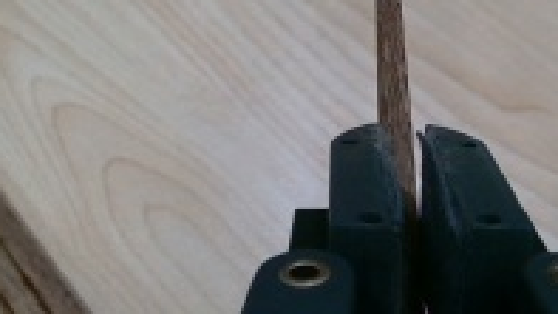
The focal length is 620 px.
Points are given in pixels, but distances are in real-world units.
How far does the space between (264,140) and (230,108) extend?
1.7 cm

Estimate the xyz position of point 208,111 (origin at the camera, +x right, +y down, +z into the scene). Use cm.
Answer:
(-2.3, -1.5, 21.1)

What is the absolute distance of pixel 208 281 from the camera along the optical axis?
0.17m

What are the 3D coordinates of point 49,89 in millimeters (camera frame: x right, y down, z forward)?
(-76, -23, 216)

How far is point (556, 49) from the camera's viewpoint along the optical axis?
0.764 feet

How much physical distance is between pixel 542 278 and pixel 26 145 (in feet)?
0.57

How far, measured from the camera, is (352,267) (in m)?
0.08

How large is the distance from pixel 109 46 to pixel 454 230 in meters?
0.18

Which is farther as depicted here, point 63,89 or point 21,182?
point 63,89

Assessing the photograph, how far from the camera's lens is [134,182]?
19.4cm

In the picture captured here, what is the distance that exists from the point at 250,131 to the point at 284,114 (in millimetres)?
14

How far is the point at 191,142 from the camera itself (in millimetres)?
203

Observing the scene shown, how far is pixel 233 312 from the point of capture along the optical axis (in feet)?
0.56

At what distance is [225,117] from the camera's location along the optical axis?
209 millimetres

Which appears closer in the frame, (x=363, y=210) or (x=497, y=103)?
(x=363, y=210)

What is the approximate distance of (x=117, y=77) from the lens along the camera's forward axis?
219 mm

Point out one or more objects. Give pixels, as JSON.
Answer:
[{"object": "dark wooden chopstick", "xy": [386, 4]}]

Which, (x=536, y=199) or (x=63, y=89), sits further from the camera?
(x=63, y=89)
